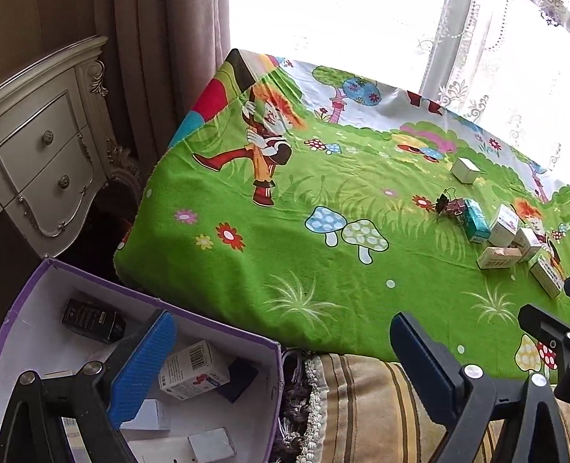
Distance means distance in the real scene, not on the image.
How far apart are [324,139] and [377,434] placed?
0.438 metres

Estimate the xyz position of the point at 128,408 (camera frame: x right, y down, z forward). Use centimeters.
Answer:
(-4.9, 5.5, 6.1)

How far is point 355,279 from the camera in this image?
270 millimetres

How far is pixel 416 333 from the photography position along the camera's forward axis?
3.48 inches

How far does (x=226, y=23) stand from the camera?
0.494 meters

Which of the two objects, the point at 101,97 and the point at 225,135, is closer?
the point at 225,135

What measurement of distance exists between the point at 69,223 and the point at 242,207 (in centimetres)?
45.2

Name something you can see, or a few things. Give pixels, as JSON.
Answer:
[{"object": "purple box", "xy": [23, 326]}, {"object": "cream carved dresser", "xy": [23, 168]}]

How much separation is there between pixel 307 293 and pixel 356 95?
525 millimetres

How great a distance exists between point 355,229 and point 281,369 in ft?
0.609

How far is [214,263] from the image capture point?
0.812ft

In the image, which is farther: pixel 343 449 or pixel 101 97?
pixel 101 97

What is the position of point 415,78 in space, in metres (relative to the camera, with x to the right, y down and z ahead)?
(0.364, -0.427, 0.605)

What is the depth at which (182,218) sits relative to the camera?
261 mm

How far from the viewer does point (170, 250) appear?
0.812ft

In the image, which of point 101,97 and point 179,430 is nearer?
point 179,430

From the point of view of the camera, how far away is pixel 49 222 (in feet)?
1.315

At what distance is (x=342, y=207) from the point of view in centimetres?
34.3
